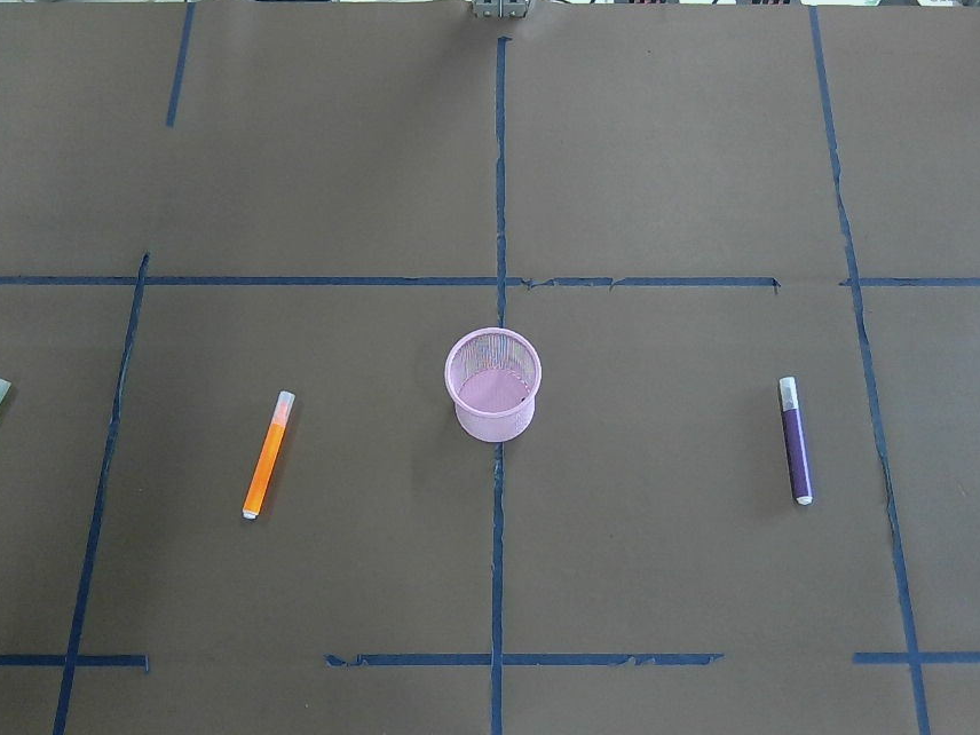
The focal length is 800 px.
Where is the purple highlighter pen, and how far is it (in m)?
(797, 452), 0.824 m
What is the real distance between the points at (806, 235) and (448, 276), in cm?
41.6
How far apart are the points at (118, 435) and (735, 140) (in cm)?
77.4
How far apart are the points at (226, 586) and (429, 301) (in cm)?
36.0
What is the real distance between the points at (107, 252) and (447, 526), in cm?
49.8
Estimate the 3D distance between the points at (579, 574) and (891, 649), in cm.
30.3
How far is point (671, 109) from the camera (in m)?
0.984
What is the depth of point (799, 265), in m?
0.908
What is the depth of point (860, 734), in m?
0.735
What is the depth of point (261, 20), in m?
1.027
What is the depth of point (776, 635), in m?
0.765
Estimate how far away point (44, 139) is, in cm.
96.3
